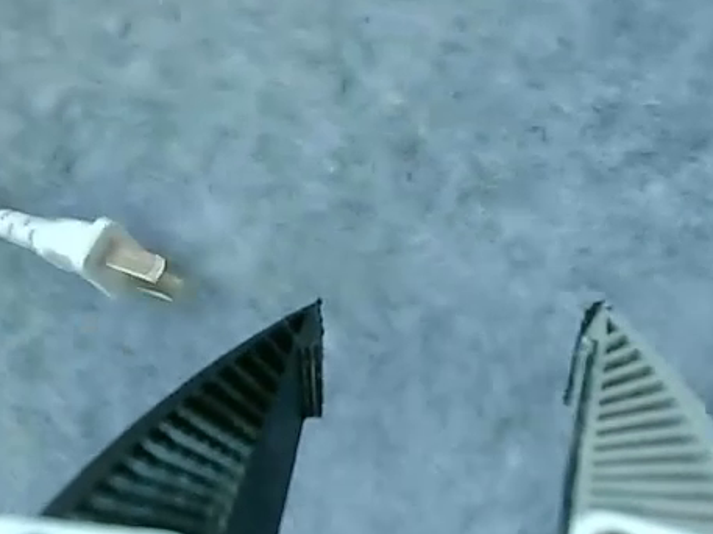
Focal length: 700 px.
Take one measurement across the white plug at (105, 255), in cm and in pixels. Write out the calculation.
True span ≈ 4.3 cm
Endpoints: (28, 214), (175, 293)
Span in the image = sqrt((175 - 28)^2 + (293 - 214)^2) = 167 px
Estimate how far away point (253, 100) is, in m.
0.163
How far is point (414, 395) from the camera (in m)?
0.167
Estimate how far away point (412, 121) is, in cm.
15.2
